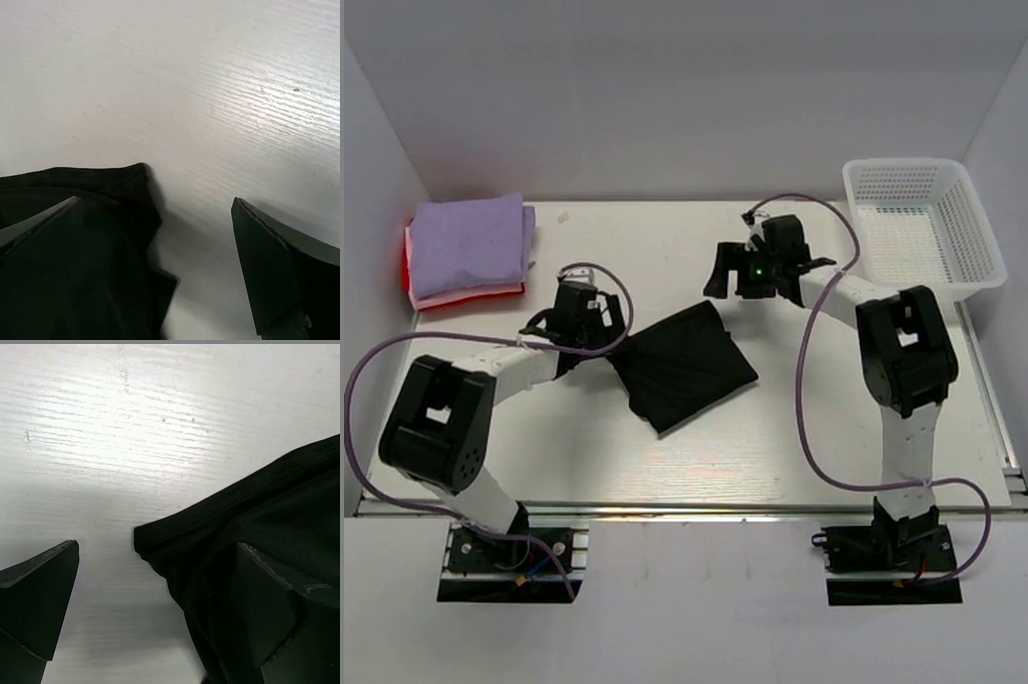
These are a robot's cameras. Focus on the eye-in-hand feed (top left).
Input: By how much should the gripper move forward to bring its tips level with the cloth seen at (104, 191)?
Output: 4.2 cm
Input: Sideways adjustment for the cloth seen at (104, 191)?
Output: Left by 4.3 cm
